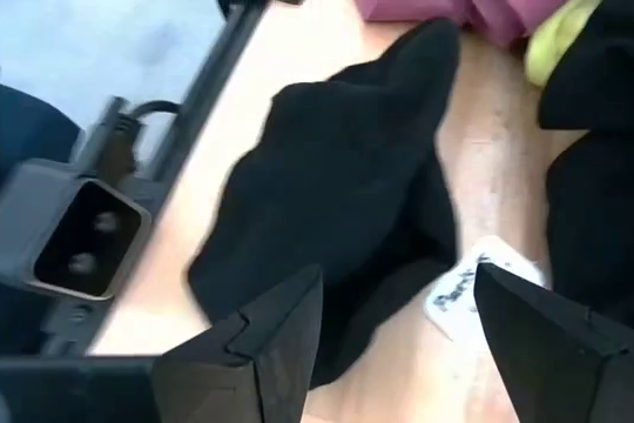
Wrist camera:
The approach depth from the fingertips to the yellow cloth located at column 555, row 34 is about 104 millimetres.
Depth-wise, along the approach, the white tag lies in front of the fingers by 51 millimetres.
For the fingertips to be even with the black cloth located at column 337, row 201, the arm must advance 40 millimetres.
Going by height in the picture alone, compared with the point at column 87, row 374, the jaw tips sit higher.
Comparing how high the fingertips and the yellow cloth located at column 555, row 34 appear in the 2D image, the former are lower.
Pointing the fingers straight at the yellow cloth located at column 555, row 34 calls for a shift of 83 millimetres right and 73 millimetres up.
